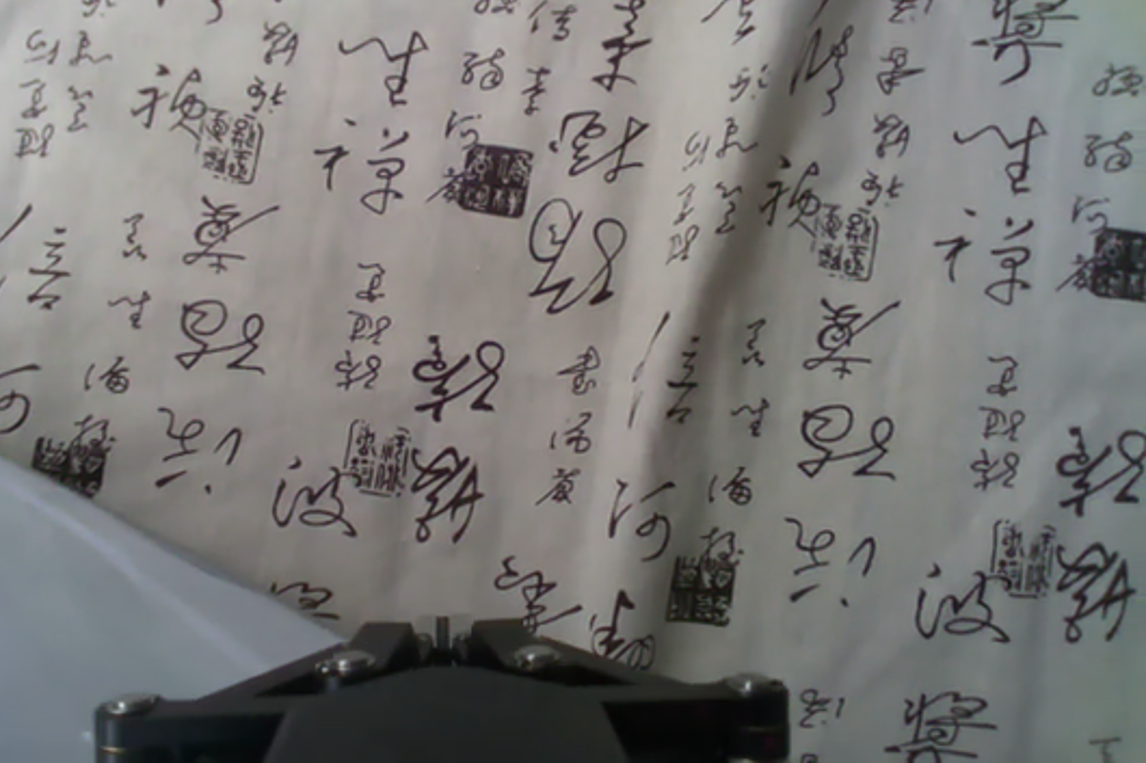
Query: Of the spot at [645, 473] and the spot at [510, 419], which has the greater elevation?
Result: The spot at [645, 473]
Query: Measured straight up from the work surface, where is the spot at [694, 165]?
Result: About 0.02 meters
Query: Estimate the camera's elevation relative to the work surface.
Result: About 0.43 meters
